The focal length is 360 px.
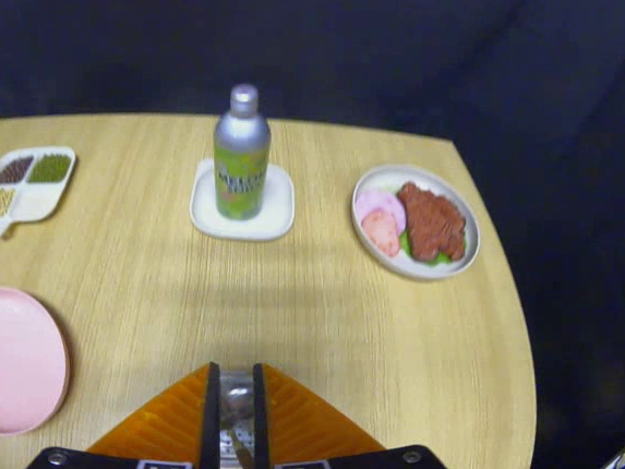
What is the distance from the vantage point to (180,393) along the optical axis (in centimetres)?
11.1

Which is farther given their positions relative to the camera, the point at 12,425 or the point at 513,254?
the point at 513,254

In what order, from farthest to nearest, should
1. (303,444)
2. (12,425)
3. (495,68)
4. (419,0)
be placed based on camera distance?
(495,68)
(419,0)
(12,425)
(303,444)

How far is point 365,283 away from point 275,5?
1.628ft

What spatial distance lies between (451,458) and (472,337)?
0.175m

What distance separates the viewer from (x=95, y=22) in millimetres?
439

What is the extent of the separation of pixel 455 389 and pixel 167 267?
0.384 meters

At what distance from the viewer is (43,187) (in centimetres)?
41.1

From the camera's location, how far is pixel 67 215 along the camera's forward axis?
16.12 inches

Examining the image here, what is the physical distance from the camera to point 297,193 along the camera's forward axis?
0.496 meters

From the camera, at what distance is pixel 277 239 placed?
17.54 inches

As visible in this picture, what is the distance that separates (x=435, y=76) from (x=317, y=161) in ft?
1.066

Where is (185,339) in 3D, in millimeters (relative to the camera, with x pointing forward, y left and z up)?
(349, 130, -131)

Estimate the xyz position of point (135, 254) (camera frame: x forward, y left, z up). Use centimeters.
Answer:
(39.8, 21.4, -3.0)

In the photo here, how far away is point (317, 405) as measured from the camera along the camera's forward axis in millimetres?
111

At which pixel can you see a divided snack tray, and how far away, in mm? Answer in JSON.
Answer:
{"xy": [25, 184], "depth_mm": 406}

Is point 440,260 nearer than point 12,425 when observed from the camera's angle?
No

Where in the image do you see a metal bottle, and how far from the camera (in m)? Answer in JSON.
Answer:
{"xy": [241, 152], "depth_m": 0.345}

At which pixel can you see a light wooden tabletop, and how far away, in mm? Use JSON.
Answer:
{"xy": [143, 277], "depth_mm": 382}

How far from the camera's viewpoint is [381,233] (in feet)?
1.492

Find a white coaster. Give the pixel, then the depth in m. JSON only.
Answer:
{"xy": [279, 217], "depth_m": 0.463}
